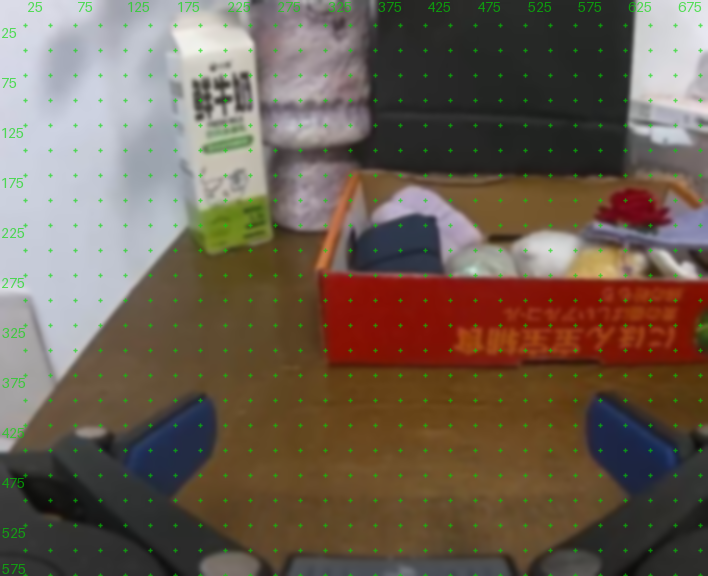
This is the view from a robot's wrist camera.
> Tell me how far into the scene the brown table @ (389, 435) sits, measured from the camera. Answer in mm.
334 mm
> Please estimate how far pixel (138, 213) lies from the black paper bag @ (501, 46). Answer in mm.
515 mm
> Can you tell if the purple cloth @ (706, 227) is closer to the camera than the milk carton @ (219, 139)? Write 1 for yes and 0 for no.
1
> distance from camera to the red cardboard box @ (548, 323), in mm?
361 mm
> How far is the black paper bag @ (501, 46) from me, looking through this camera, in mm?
506 mm
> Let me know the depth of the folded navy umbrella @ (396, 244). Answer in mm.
451 mm
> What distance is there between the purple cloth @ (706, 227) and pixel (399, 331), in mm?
275 mm
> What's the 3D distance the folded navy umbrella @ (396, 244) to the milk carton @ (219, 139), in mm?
205 mm
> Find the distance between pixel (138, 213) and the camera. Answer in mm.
750 mm
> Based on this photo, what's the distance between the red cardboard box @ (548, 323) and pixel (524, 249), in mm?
109 mm
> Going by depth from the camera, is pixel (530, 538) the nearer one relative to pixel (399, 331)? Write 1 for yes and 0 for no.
1
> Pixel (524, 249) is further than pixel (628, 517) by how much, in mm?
386 mm
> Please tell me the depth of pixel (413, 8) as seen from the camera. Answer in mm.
501 mm
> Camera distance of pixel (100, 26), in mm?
637 mm
